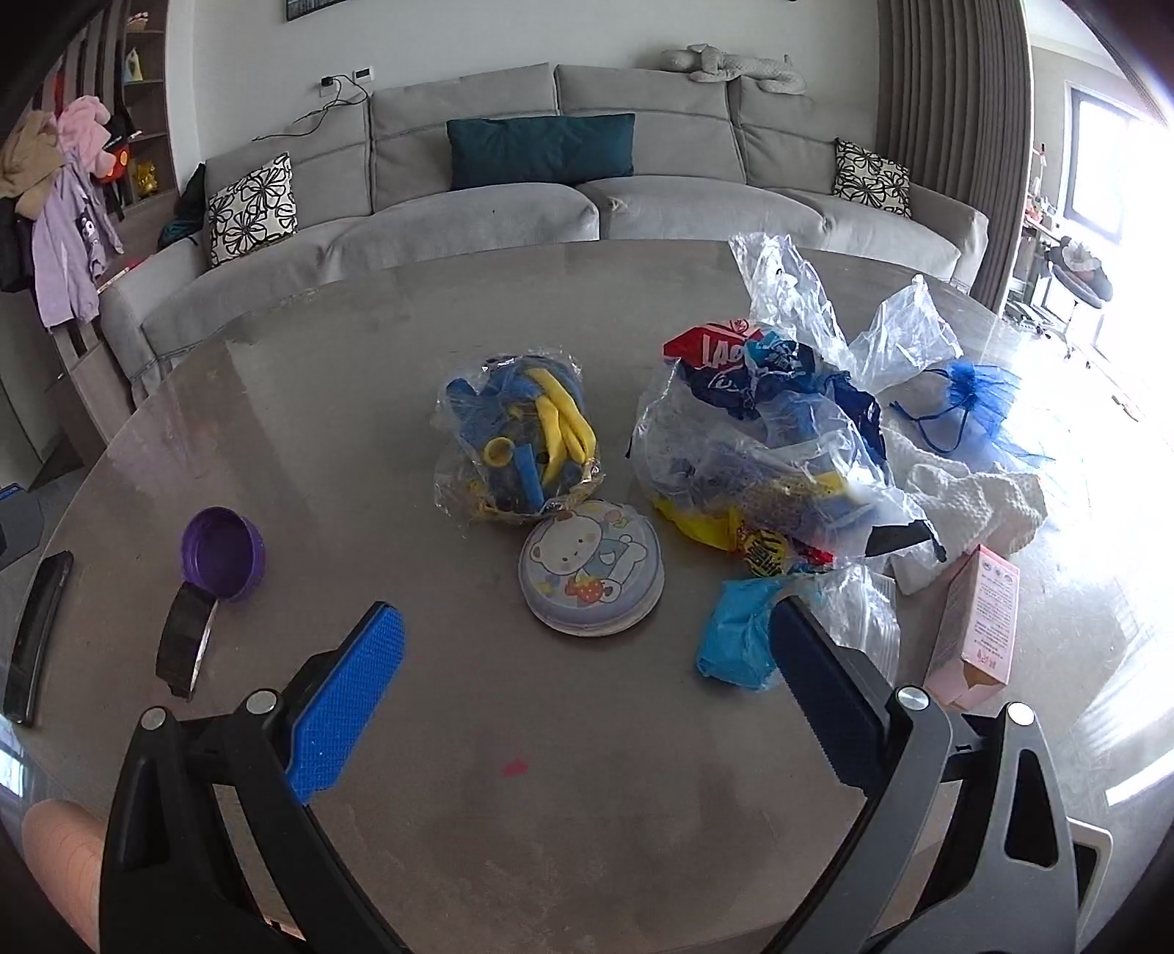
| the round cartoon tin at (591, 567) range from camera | 16.2 centimeters |
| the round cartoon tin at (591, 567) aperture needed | 5.4 centimeters |
